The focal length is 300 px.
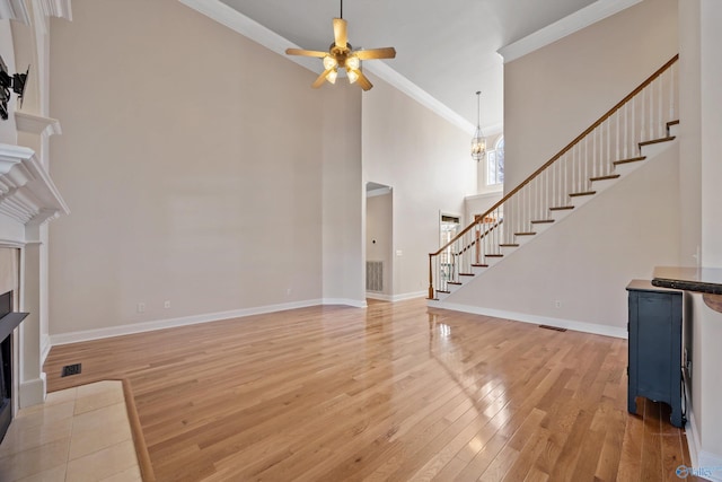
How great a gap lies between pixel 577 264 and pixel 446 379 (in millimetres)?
3132

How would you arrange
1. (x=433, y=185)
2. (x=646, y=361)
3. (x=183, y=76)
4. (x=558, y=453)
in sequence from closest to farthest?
(x=558, y=453) < (x=646, y=361) < (x=183, y=76) < (x=433, y=185)

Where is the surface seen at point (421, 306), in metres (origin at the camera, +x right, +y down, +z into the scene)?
(1.24, 1.35, 6.12)

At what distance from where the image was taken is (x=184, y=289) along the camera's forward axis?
4500 mm

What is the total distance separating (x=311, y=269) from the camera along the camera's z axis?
615cm

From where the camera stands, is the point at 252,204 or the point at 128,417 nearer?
the point at 128,417

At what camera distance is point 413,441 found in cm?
180

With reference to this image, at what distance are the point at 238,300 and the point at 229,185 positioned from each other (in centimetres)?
195

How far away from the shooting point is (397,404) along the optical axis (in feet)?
7.32

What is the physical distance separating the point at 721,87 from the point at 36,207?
159 inches

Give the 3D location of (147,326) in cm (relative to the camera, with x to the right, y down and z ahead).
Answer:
(-298, 120, 415)

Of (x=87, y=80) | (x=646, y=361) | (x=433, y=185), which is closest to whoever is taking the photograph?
(x=646, y=361)

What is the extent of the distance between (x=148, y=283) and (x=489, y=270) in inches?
213

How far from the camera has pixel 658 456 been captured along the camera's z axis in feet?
5.50

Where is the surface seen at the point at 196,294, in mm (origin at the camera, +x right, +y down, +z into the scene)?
(-2548, 823, 4617)

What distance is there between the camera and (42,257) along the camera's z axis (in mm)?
3047

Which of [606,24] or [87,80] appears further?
[606,24]

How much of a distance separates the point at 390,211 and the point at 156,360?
4985 mm

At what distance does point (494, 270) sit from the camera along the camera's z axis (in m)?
5.27

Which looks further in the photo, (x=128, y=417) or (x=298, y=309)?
(x=298, y=309)

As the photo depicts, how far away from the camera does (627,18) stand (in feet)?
15.3

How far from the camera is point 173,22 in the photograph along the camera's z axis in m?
4.43

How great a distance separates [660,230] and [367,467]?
15.0 feet
